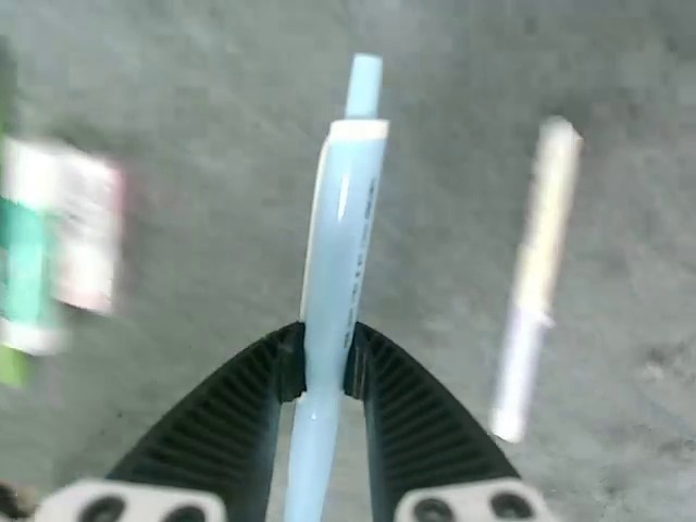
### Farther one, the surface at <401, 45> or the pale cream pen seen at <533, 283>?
pale cream pen seen at <533, 283>

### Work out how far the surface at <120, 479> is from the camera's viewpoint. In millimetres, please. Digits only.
77

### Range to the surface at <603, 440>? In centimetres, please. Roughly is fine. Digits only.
24

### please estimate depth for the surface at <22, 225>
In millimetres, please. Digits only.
191

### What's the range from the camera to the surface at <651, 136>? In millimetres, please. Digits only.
189

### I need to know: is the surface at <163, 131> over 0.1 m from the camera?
Yep.

